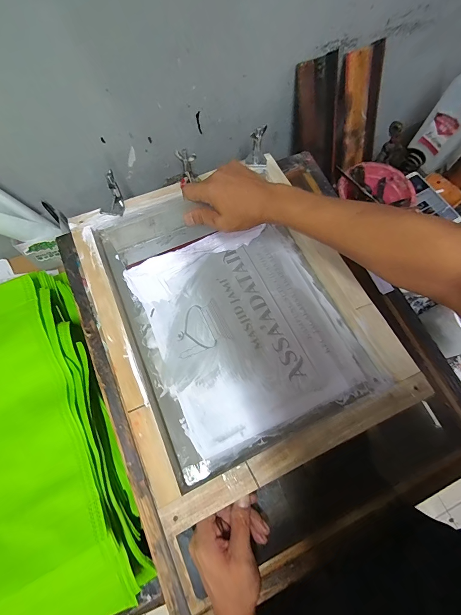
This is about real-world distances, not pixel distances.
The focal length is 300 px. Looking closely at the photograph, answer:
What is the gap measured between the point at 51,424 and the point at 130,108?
52.0 cm

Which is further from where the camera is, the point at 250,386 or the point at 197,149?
the point at 197,149

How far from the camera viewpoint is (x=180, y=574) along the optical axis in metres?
0.370

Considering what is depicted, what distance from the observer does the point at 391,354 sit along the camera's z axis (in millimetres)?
388

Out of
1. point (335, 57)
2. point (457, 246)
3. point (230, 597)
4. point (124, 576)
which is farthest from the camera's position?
point (335, 57)

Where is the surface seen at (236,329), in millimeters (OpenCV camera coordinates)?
(10, 33, 441)

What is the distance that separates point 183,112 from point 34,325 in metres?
0.452

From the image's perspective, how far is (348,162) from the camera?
2.227 feet

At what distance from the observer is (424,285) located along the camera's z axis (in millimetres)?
295

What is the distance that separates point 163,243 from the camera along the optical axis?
0.445m

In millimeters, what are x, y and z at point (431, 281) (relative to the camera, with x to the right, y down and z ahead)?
(195, -25, 287)

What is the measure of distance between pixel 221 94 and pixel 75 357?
523 mm

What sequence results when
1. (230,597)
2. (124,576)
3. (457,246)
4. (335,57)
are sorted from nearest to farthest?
1. (457,246)
2. (230,597)
3. (124,576)
4. (335,57)

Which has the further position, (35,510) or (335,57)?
(335,57)

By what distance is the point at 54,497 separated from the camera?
0.415 metres

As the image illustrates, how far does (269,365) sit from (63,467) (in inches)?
13.16

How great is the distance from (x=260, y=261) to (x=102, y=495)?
419 millimetres

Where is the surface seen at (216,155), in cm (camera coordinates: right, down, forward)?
(-3.2, -33.5, 65.5)

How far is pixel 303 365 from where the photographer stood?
419 millimetres

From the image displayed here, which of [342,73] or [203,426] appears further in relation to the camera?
[342,73]

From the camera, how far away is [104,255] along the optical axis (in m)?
0.478

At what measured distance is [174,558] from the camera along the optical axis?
37.5 cm

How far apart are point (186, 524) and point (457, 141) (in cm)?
90.5
